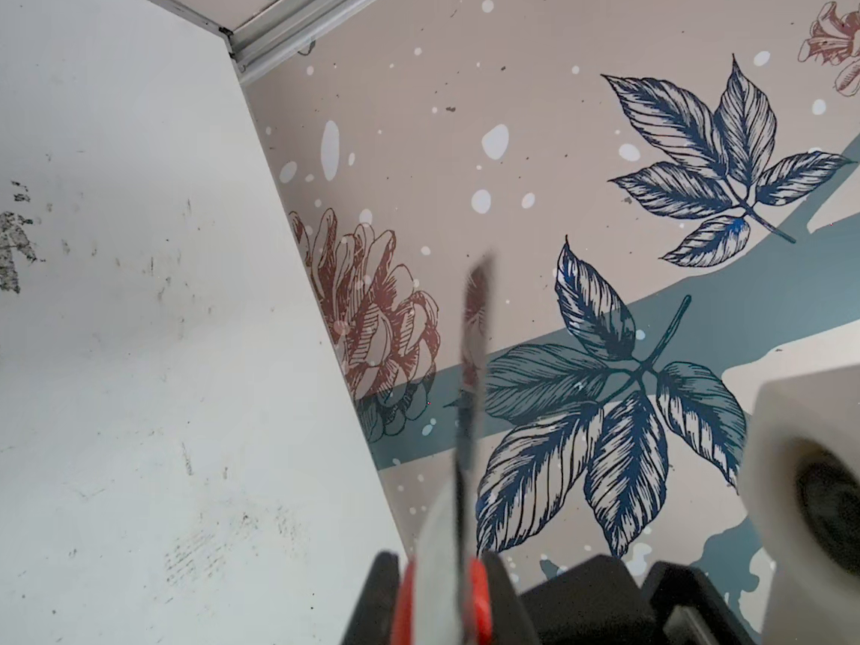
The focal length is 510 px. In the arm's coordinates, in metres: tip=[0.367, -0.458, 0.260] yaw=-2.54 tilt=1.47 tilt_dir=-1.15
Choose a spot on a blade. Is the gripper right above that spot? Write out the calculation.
Blade: pixel (444, 640)
Where the gripper would land: (430, 575)
Error right in the image ≈ -0.016 m (as if seen from straight overhead; perspective puts the point's pixel right of the landing spot)
Error up in the image ≈ -0.016 m
Image right, in the arm's axes = (cos(yaw), sin(yaw)) = (cos(-2.54), sin(-2.54)) = (-0.824, -0.566)
Image up, in the arm's axes = (-sin(yaw), cos(yaw)) = (0.566, -0.824)
Move = error right * image right + error up * image up = -0.016 * (-0.824, -0.566) + (-0.016) * (0.566, -0.824) = (0.004, 0.022) m
Goal = tip + move = (0.367, -0.458) + (0.004, 0.022) = (0.371, -0.436) m
Distance to move = sqrt(0.004^2 + 0.022^2) = 0.022 m
Lined up (within 0.02 m)? 0.022 >= 0.02, so no
